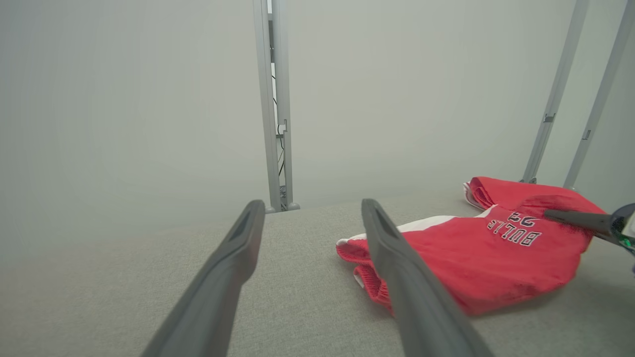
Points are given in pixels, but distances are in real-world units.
Q: Can you measure point column 211, row 88 to point column 248, row 84?
A: Best guess: 9.1 cm.
Q: Looking at this photo, is point column 543, row 135 or point column 356, row 343 farther from where the picture was taken?
A: I'd go with point column 543, row 135.
Q: Quick one: depth of point column 378, row 33?
A: 65.6 cm, roughly.
Q: What's the length of the vector from point column 376, row 84 to point column 356, row 343?
A: 67.7 cm or so.
Q: Is point column 376, row 84 less than 32 cm away from where the picture was taken?
A: No.
Q: depth from camera for point column 248, row 84
A: The camera is 61.2 cm from point column 248, row 84.
